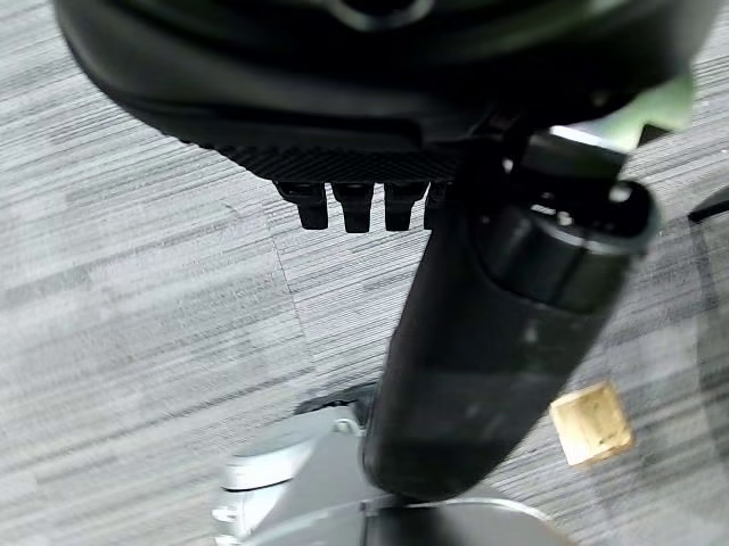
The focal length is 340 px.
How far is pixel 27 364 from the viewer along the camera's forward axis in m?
0.57

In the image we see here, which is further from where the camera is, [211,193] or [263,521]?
[211,193]

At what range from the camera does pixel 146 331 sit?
1.922ft

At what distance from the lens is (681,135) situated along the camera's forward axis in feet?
2.27

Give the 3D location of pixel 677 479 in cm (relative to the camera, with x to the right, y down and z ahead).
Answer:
(52.4, 34.7, 61.7)

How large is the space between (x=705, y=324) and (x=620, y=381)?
204mm

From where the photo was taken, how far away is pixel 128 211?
60.5 centimetres

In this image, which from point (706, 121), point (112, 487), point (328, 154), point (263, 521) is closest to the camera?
point (328, 154)

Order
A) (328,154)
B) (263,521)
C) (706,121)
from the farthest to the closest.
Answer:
(706,121) → (263,521) → (328,154)

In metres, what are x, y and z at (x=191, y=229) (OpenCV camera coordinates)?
(-0.343, -0.103, 0.608)

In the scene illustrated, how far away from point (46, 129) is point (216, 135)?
85.5cm

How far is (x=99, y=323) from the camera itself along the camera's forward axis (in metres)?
0.58

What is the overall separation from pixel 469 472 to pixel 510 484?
2.107 ft

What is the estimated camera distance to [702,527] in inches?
24.02

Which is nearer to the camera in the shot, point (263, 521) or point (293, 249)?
point (263, 521)

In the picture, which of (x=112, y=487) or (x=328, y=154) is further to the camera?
(x=112, y=487)

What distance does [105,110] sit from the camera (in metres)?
0.62

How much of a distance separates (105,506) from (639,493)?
36.00 inches

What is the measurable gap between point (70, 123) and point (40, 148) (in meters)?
0.07

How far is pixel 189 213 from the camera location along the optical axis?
0.61 meters

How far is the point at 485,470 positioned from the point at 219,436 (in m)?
0.63

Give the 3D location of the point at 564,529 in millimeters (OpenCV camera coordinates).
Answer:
(308, 419, 595)

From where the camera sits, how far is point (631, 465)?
2.016 feet
